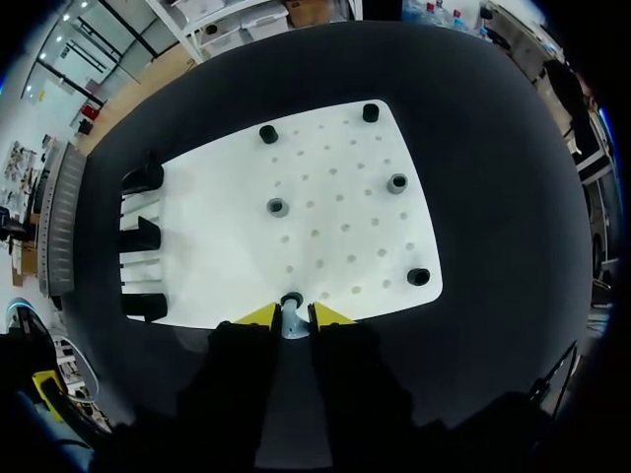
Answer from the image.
1. Any idea how far the surface at (x=417, y=293) is from the surface at (x=385, y=99)? Give it in metres.
0.158 metres
2. What is the distance between the surface at (x=284, y=255) and the flat white perforated board at (x=325, y=218), measured point to point? Give it in metres.
0.036 metres
3. How much distance separates the camera from the flat white perforated board at (x=325, y=218)? Give it in metres.
0.135 metres
4. In this picture, how far from the camera is the surface at (x=210, y=264)? Give it in metres.
0.145 metres
